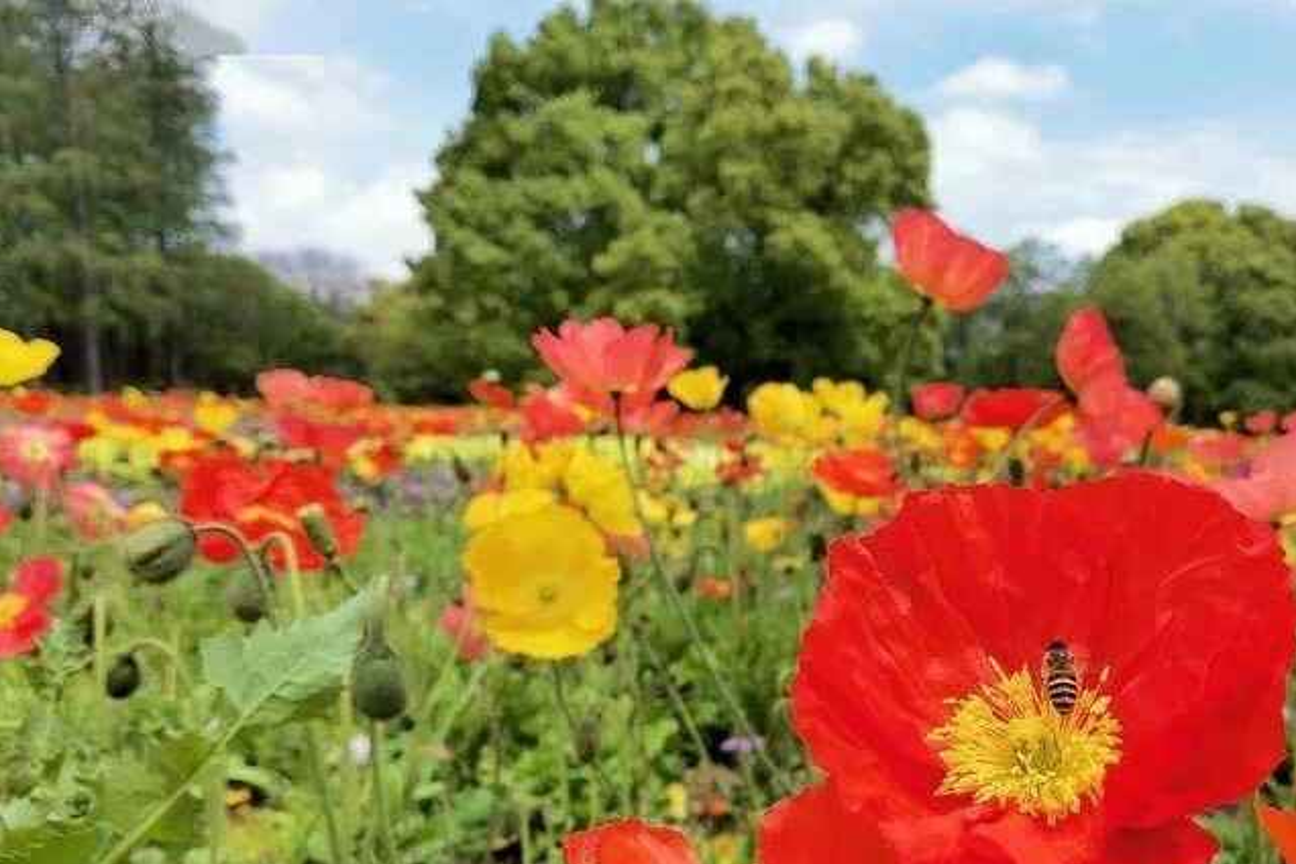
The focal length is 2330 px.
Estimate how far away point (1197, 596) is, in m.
0.388
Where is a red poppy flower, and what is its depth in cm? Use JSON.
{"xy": [1030, 636], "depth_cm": 41.5}
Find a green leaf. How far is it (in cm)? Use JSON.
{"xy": [288, 663], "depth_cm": 60.4}
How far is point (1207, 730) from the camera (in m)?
0.369
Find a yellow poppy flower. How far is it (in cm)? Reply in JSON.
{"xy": [543, 583], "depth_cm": 94.8}
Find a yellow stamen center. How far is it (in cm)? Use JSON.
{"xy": [1028, 746], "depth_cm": 39.4}
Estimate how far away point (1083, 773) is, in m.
0.391
